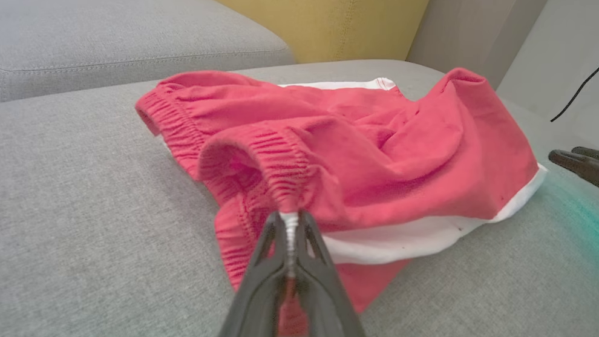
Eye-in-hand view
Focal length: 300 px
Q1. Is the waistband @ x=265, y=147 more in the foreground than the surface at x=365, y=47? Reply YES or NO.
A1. YES

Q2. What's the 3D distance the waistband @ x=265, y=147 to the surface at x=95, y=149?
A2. 152 mm

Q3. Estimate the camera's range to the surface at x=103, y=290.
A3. 121 mm

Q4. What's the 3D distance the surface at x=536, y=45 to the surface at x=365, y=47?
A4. 533 mm

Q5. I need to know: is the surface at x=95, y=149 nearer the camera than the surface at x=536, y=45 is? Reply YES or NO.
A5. YES

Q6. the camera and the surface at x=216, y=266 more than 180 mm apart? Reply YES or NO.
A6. NO

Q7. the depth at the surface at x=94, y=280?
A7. 123 mm

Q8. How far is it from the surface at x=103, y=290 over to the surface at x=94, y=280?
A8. 7 mm

